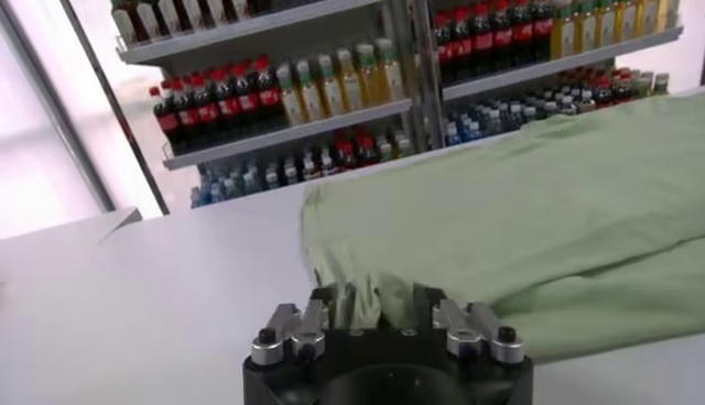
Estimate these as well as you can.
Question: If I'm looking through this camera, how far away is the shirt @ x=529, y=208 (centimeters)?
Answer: The shirt @ x=529, y=208 sits about 32.3 cm away.

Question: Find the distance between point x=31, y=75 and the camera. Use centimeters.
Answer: I'd say 169.1 cm.

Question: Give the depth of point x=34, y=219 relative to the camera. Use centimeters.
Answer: 197.2 cm or so.

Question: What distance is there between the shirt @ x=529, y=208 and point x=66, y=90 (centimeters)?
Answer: Looks like 222.6 cm.

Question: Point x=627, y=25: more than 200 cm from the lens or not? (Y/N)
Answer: N

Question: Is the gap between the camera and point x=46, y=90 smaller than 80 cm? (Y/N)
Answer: N

